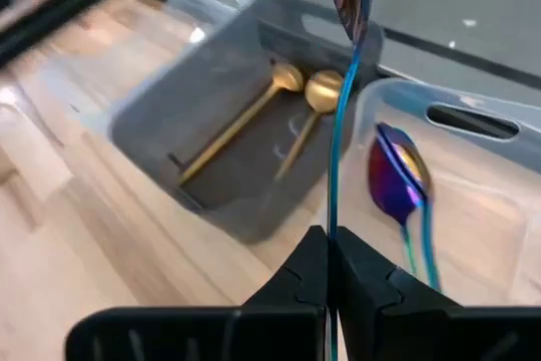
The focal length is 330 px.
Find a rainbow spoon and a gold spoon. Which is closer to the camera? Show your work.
Rainbow spoon: at (399, 178), depth ~ 22.6 cm
Gold spoon: at (288, 80), depth ~ 34.3 cm
Depths: 22.6 < 34.3
Closer: rainbow spoon
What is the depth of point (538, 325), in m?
0.035
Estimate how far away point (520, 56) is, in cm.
32.6
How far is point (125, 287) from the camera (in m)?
0.274
